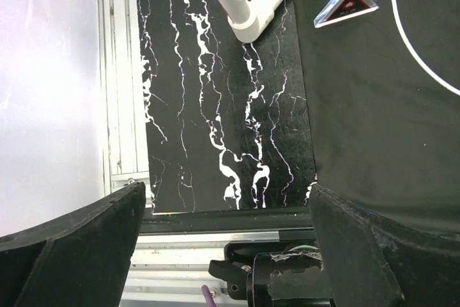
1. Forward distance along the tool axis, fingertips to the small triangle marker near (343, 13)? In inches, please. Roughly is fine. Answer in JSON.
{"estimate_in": 10}
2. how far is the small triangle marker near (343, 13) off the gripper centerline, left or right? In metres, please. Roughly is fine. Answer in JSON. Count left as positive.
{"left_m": -0.13}
